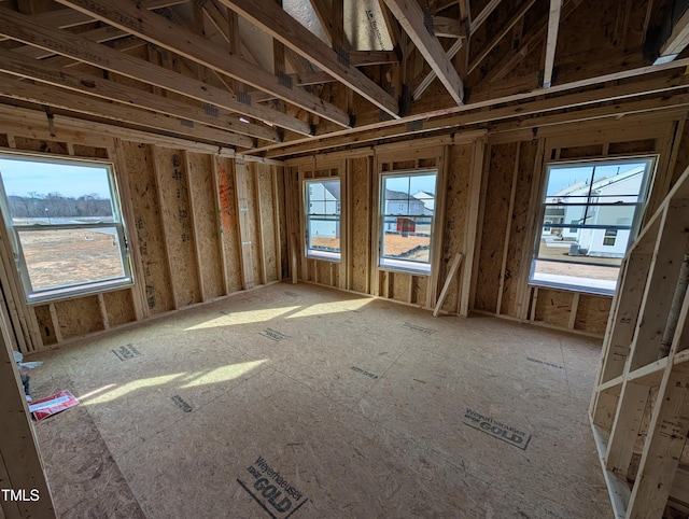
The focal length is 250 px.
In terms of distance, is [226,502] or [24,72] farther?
[24,72]

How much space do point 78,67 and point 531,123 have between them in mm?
5277

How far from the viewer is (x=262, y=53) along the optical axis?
309cm

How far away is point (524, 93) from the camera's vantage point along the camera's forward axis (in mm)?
2092

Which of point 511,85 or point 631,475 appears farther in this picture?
point 511,85

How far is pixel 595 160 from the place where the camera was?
3.02 m

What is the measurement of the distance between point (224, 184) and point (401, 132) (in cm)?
316

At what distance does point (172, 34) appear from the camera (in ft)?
5.00

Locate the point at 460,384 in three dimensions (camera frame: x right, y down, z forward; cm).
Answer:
(108, 117, 237)

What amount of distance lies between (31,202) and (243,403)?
10.8 ft

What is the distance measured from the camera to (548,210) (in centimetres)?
335

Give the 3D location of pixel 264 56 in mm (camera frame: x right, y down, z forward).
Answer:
(-987, -2496, 3113)

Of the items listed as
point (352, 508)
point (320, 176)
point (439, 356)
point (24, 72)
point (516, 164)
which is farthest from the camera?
point (320, 176)

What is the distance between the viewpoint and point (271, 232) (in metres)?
5.52

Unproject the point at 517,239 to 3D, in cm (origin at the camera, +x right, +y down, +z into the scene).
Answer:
(245, -28, 358)

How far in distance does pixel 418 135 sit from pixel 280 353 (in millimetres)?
3620

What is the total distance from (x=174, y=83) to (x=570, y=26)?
11.8 feet

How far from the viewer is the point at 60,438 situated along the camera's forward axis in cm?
182

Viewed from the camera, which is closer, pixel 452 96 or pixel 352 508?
pixel 352 508

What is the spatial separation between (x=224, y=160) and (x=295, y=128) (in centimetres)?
213

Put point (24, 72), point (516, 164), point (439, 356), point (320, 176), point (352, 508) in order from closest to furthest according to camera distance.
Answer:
1. point (352, 508)
2. point (24, 72)
3. point (439, 356)
4. point (516, 164)
5. point (320, 176)

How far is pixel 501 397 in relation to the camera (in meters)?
2.20

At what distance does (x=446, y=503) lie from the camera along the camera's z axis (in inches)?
56.1
